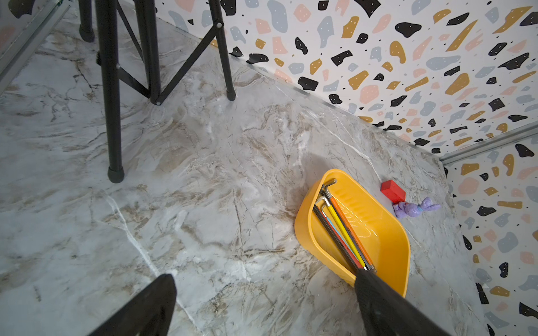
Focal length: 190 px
The left/right gap between the gripper fingers and the yellow-orange storage box at (302, 232) measures 2.5 in to the right.
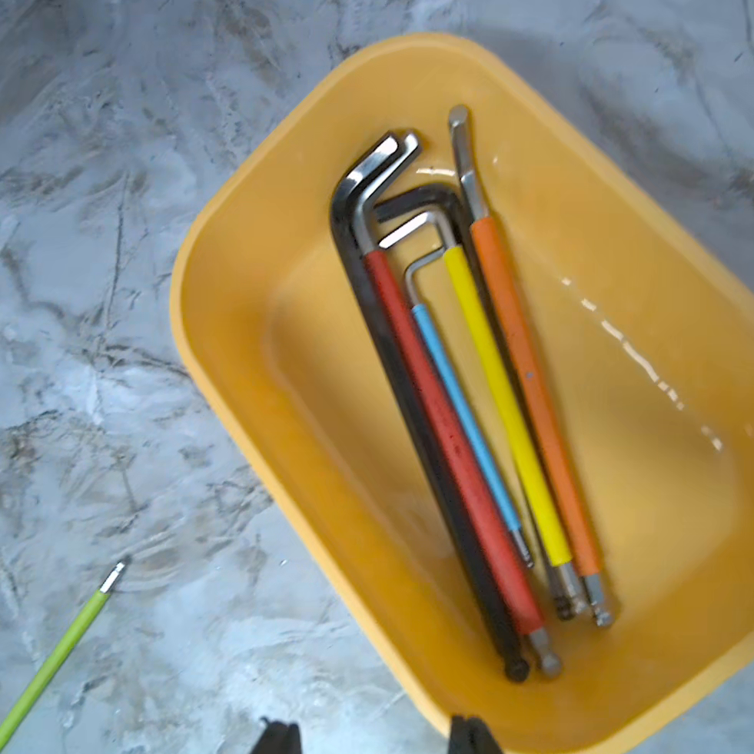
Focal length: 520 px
The left/right gap between the gripper fingers and the green key at (39, 680) measures 7.4 in to the left.
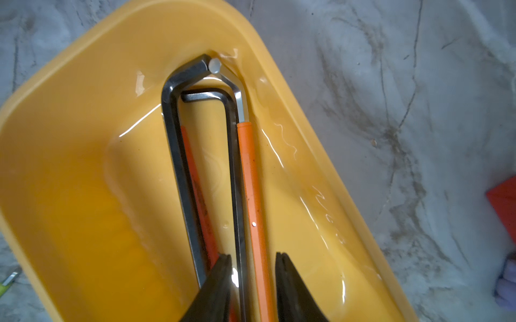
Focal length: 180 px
The left/right gap between the gripper fingers and the thinner black key at (233, 156) measures 0.7 in to the left.
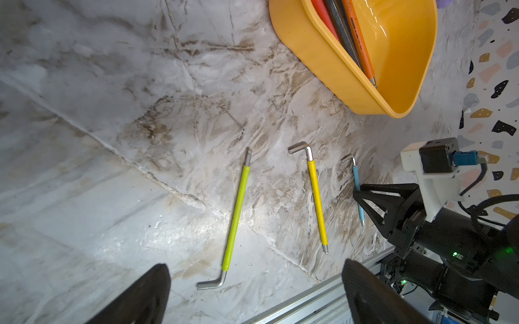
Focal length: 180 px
The left/right gap between the gripper fingers and the yellow-sleeved hex key at (317, 204) measures 3.7 in to the right.
